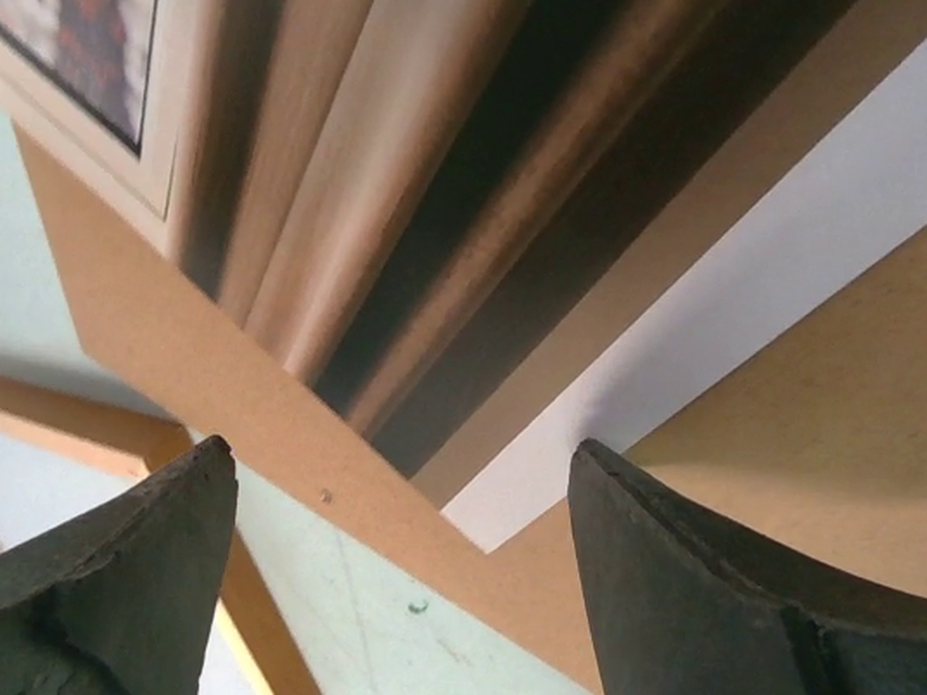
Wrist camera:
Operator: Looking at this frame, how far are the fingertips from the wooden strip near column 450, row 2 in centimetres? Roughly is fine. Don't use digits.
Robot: Eight centimetres.
